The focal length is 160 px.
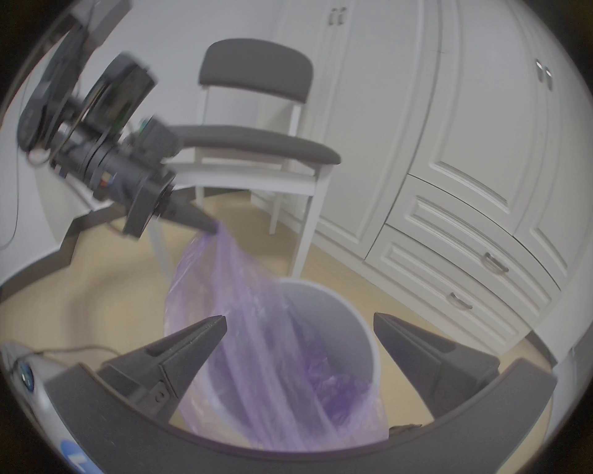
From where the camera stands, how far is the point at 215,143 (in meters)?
0.19

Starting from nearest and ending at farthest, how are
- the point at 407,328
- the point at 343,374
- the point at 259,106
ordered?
the point at 407,328 → the point at 343,374 → the point at 259,106

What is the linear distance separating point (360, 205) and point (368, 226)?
81 millimetres

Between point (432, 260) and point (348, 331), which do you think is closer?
point (348, 331)

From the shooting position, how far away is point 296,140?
0.779 ft

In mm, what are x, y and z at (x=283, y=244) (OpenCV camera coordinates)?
(-58, 33, 735)

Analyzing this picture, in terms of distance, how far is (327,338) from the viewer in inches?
9.18

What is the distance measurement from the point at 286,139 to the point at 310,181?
0.09m

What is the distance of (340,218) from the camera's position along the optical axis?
633 millimetres

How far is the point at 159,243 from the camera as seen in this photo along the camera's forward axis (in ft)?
0.92

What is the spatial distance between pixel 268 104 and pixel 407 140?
2.234ft

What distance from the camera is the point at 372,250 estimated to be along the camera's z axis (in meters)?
0.58

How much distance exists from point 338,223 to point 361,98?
0.48m

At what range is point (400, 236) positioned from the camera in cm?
49.2

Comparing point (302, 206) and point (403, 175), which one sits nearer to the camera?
point (403, 175)

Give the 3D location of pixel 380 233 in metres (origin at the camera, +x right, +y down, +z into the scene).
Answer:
(0.305, -0.014, 0.538)

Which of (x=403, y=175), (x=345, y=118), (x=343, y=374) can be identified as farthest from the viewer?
(x=345, y=118)

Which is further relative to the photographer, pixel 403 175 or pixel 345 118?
pixel 345 118

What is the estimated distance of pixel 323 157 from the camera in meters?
0.25

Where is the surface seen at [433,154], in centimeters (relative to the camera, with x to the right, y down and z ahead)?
(40.1, -24.5, 34.3)

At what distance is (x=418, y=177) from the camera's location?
396mm

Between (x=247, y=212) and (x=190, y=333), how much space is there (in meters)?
0.91

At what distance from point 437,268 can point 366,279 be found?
0.29 metres
